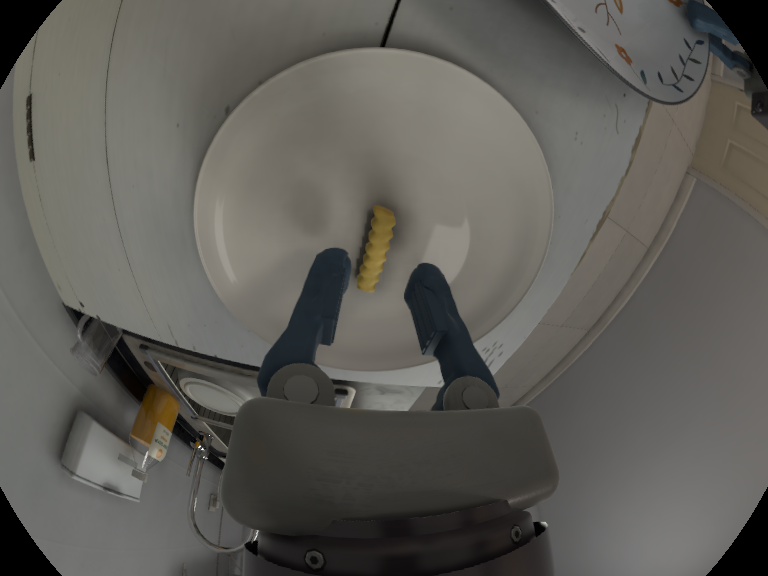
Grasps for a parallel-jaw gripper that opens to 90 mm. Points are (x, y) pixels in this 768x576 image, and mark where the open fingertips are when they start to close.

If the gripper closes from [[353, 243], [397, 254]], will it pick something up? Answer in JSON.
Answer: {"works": true}

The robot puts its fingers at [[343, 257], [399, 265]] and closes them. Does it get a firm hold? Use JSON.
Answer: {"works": true}

